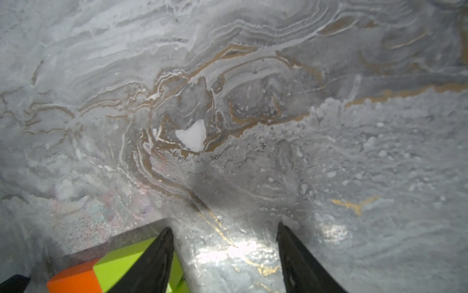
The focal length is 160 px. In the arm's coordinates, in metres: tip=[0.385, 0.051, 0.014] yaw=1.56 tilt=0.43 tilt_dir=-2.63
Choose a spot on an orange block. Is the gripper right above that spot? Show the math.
Orange block: pixel (77, 280)
Where the gripper would land: (230, 229)
Error right in the picture ≈ -0.112 m
Error up in the picture ≈ -0.045 m
Picture right, in the arm's axes = (cos(yaw), sin(yaw)) = (cos(1.56), sin(1.56)) = (0.011, 1.000)
Picture up, in the arm's axes = (-sin(yaw), cos(yaw)) = (-1.000, 0.011)
Move = error right × picture right + error up × picture up = -0.112 × (0.011, 1.000) + (-0.045) × (-1.000, 0.011) = (0.044, -0.112) m
New position = tip + move = (0.385, 0.051) + (0.044, -0.112) = (0.429, -0.061) m
Length of the move = √(0.044² + (-0.112)²) = 0.120 m
Lined up (within 0.02 m)? 0.120 ≥ 0.02, so no
